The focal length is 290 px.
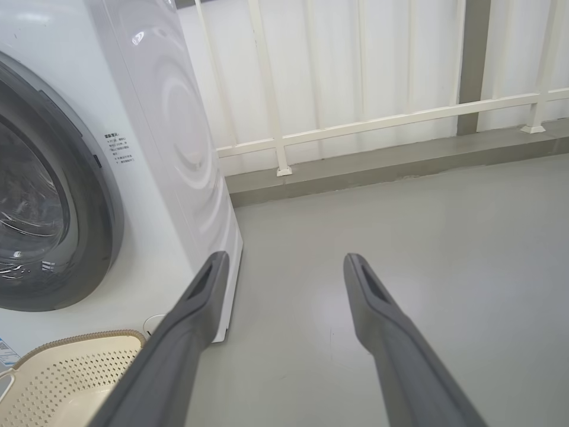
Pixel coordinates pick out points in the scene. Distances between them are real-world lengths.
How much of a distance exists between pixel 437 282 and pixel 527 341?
0.201m

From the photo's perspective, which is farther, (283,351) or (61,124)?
(283,351)

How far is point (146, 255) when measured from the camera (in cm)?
50.9

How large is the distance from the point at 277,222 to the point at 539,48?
125.4cm

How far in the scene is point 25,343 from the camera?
61.5cm

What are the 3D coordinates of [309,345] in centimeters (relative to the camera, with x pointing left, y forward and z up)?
(-5.3, 60.7, -27.6)

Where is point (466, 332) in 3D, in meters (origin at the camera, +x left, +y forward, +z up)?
(-0.355, 0.565, -0.232)

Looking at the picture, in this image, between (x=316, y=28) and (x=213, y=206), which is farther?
(x=316, y=28)

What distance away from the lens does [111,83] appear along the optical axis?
37.8 cm

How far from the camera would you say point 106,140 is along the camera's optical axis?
1.356 ft

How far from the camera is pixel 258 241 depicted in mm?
1015

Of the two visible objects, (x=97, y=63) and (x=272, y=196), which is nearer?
(x=97, y=63)

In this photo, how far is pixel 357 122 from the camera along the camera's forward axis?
1.221m

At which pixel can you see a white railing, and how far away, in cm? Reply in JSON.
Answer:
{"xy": [373, 122], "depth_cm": 121.0}

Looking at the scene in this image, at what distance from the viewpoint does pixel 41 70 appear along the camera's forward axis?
365 mm

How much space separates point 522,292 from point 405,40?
0.984 metres

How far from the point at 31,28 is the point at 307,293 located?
710 millimetres

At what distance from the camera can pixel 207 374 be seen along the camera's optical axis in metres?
0.586
